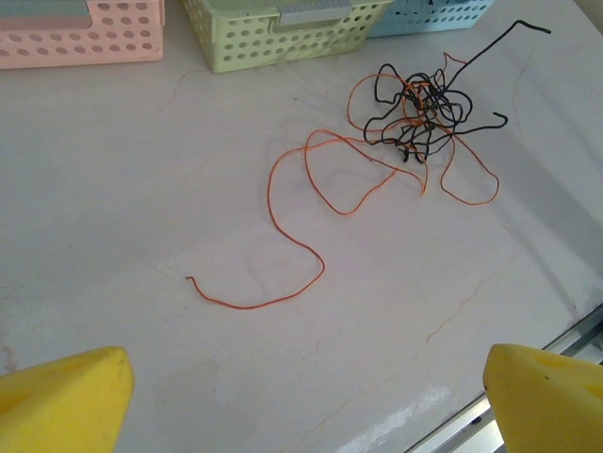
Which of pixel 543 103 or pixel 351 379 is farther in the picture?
pixel 543 103

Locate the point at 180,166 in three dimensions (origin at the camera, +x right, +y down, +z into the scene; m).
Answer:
(-0.114, -0.055, 0.345)

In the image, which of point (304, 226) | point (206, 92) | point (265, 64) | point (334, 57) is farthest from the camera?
point (334, 57)

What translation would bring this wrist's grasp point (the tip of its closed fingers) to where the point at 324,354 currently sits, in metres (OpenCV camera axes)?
(0.018, 0.075, 0.223)

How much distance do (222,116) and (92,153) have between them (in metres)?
0.125

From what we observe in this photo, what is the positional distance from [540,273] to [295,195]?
11.24 inches

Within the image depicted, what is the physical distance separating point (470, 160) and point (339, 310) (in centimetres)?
25.1

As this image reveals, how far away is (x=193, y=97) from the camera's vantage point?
375 mm

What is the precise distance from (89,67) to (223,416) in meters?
0.342

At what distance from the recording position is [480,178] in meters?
0.434

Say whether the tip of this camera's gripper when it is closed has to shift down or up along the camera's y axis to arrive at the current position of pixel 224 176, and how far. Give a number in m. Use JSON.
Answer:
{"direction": "up", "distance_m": 0.081}

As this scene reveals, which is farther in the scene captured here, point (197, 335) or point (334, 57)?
point (334, 57)

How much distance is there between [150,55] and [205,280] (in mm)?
235

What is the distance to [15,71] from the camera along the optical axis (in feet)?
1.106

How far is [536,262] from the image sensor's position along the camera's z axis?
1.345 ft

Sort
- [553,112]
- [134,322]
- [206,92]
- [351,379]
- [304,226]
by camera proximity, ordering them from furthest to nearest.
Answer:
[553,112] → [206,92] → [304,226] → [351,379] → [134,322]

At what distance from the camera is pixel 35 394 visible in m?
0.070

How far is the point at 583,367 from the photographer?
0.076 metres

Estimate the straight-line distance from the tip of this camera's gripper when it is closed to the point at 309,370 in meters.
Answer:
0.232

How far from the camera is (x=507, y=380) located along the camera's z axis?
0.085 metres

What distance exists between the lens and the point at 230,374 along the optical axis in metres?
0.293

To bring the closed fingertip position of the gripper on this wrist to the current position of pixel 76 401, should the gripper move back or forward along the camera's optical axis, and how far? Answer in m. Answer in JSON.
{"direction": "back", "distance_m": 0.019}

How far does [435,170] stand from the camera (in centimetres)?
42.2

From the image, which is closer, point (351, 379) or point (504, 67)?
point (351, 379)

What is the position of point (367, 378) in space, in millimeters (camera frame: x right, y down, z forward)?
(57, 132, 319)

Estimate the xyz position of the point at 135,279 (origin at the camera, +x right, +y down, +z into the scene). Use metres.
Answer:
(-0.136, 0.044, 0.300)

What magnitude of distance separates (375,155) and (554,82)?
13.61 inches
